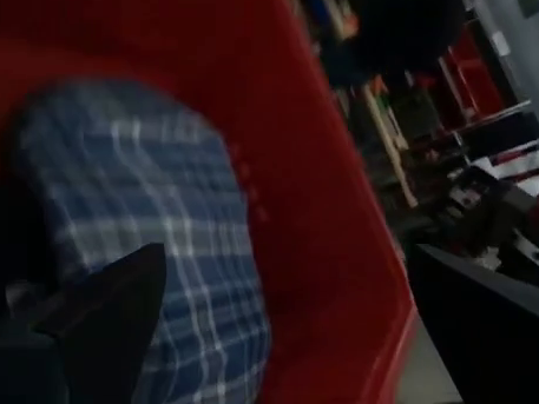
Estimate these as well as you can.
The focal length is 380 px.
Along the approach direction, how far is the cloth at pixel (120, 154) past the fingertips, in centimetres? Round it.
About 21 centimetres along the axis.
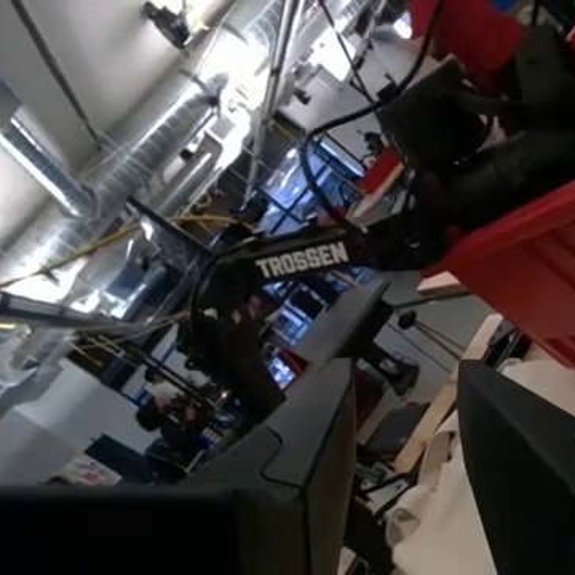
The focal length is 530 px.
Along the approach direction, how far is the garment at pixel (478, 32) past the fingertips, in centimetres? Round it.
About 33 centimetres along the axis.
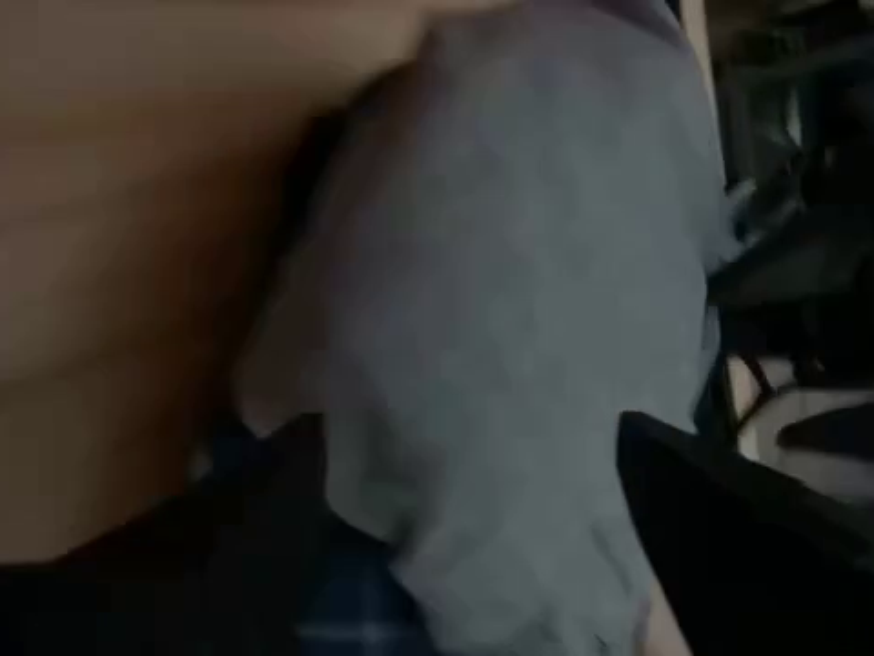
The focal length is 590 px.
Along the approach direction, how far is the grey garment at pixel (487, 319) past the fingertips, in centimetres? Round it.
About 3 centimetres along the axis.
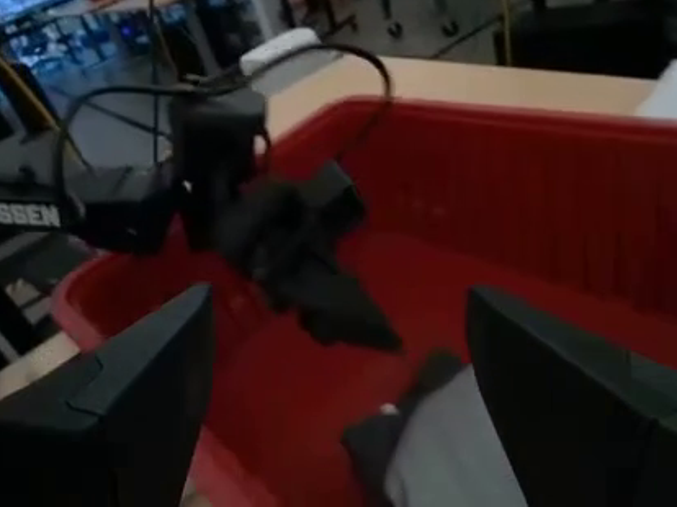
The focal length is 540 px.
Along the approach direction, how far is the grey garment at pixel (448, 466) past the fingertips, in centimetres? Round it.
About 19 centimetres along the axis.
